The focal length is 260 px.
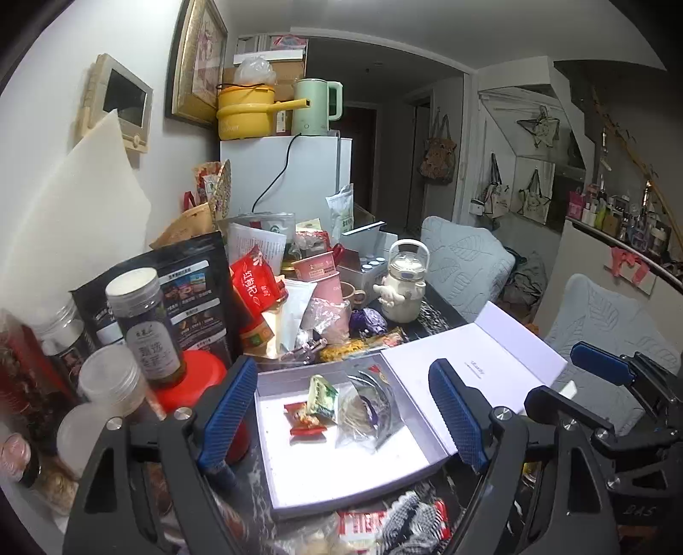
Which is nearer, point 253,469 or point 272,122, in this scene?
point 253,469

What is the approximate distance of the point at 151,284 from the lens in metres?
0.19

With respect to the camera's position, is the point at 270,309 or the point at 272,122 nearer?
the point at 270,309

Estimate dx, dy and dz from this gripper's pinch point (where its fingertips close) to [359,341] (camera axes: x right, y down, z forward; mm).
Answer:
(36, 65, 355)

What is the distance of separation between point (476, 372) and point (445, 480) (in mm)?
185

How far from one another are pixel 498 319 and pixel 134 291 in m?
0.57

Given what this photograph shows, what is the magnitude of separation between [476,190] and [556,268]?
879 millimetres

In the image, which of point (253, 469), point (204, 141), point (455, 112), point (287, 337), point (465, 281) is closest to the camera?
point (253, 469)

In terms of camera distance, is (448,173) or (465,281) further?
(448,173)

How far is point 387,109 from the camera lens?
3.07m

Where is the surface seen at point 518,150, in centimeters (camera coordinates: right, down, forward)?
(160.8, -124.1, 171.0)

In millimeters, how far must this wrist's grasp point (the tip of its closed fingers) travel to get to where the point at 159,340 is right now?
189

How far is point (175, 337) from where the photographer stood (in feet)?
0.77

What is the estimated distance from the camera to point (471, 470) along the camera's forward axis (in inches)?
11.19

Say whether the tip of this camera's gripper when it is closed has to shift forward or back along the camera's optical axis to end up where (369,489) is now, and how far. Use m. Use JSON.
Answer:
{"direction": "forward", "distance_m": 0.101}

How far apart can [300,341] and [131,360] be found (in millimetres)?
306

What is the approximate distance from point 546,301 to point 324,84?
1878 millimetres

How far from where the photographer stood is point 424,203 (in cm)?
249.7

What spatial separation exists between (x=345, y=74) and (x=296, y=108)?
6.566 ft

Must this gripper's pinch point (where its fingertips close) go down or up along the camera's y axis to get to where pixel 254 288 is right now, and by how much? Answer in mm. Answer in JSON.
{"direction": "up", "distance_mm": 35}

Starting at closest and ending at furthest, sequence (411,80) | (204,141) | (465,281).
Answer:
(465,281) < (204,141) < (411,80)

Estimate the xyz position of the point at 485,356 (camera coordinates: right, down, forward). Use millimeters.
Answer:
(262, 122, 411)

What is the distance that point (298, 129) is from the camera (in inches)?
34.21

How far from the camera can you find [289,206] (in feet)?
3.20

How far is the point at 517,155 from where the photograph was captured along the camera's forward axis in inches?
68.12

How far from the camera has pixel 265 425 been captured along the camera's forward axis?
0.36 m

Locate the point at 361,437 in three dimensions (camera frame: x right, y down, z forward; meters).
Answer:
(0.031, 0.221, 0.345)
